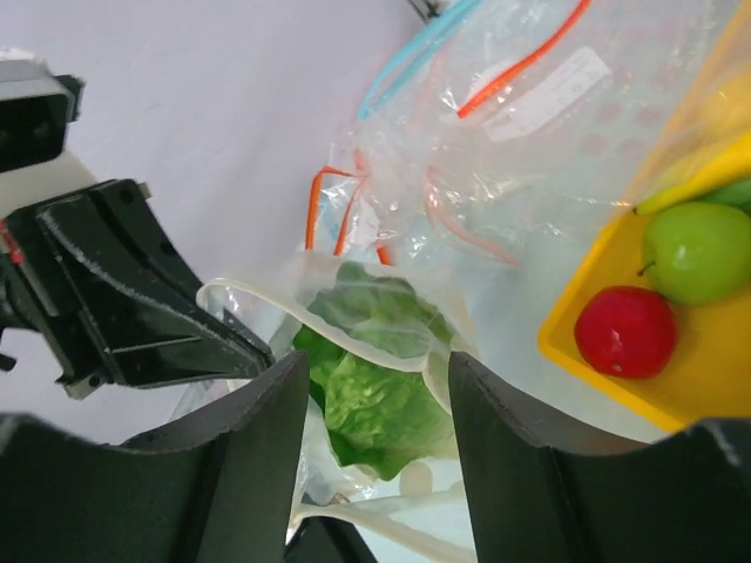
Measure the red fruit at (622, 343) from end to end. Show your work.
Real size ~ 7.3 cm
Edge pixels: (615, 375), (636, 287)
Size in the image = sqrt((636 - 615)**2 + (375 - 287)**2) = 90 px
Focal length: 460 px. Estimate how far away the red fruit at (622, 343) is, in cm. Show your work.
Depth = focal length * real size / size in the image = 460 * 7.3 / 90 = 37.3 cm
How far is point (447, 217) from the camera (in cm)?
56.6
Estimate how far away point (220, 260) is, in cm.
79.0
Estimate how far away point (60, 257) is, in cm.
21.8
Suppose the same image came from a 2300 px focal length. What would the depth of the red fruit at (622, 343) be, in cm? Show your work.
Depth = focal length * real size / size in the image = 2300 * 7.3 / 90 = 186.6 cm
